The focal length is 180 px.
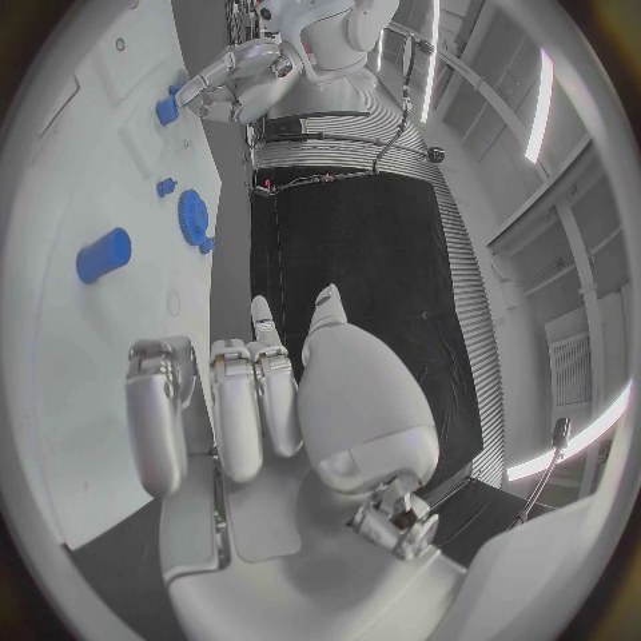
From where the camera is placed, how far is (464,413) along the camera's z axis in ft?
2.662

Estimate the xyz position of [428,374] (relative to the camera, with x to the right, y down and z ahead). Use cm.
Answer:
(61.3, 23.8, 83.3)

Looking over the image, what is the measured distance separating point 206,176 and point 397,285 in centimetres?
89.7

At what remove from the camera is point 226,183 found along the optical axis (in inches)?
14.01

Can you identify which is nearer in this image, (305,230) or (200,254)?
(200,254)

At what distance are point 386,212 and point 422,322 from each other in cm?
53.6

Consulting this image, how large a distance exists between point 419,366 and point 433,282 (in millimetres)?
400

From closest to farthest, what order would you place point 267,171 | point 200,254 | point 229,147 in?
1. point 200,254
2. point 229,147
3. point 267,171

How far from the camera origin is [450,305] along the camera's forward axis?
89.6 centimetres

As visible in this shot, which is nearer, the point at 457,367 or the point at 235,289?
the point at 235,289

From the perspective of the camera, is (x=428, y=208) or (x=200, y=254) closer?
(x=200, y=254)

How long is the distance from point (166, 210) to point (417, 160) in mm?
1529

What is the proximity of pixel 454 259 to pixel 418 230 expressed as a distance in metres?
0.310

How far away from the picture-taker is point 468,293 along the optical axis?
0.920m

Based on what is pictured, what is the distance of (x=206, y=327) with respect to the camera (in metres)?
0.239

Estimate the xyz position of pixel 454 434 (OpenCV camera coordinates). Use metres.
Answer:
(0.838, 0.550, 0.787)

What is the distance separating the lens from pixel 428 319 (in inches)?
34.37

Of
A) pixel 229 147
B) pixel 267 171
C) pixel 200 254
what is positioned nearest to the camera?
pixel 200 254

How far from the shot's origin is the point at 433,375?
83.4 centimetres

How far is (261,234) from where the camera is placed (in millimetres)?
857

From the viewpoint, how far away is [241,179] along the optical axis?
0.512 metres

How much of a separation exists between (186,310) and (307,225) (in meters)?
0.799

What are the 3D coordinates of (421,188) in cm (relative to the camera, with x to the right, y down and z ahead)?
(73.3, -71.0, 97.4)
